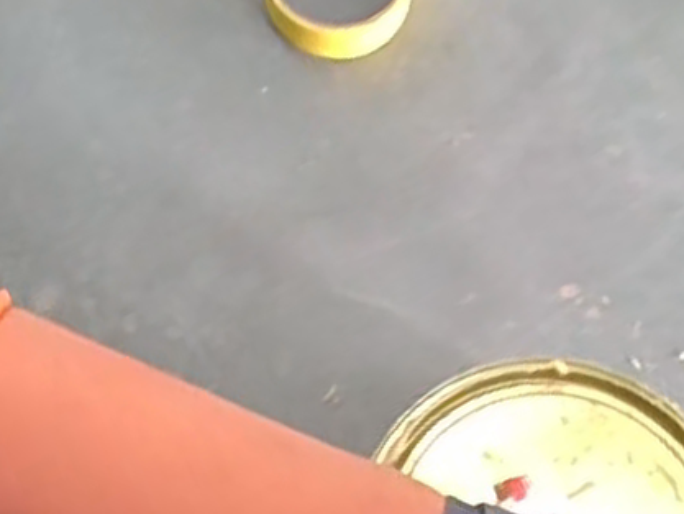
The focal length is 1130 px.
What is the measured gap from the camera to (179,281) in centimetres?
62.6

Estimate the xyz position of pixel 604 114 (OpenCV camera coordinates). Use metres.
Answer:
(0.154, -0.084, 0.677)

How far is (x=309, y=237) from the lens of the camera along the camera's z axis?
2.101 feet

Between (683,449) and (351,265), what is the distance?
0.716ft

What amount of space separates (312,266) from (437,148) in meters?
0.102

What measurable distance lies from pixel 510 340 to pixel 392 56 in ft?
0.603

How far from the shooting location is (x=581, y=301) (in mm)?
640

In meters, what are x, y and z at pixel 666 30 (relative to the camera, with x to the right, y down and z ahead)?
(0.195, -0.136, 0.694)

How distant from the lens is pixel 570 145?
66.9 centimetres

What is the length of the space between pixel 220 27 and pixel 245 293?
0.548 ft

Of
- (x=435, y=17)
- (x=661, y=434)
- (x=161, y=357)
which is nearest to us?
(x=661, y=434)

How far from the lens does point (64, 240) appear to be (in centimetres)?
62.8

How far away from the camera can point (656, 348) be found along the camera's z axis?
2.075 ft

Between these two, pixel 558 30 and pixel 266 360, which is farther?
pixel 558 30

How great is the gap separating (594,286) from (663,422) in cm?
16.5

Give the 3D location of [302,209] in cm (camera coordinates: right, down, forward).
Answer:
(-2.3, -2.7, 64.4)

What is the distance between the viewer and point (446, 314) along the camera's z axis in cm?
62.9

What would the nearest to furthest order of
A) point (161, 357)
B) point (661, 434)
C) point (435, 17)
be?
point (661, 434) → point (161, 357) → point (435, 17)

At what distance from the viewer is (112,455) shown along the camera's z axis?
245 millimetres

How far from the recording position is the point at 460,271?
63.8 centimetres

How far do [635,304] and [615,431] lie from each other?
0.557 ft

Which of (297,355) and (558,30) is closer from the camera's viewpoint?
(297,355)
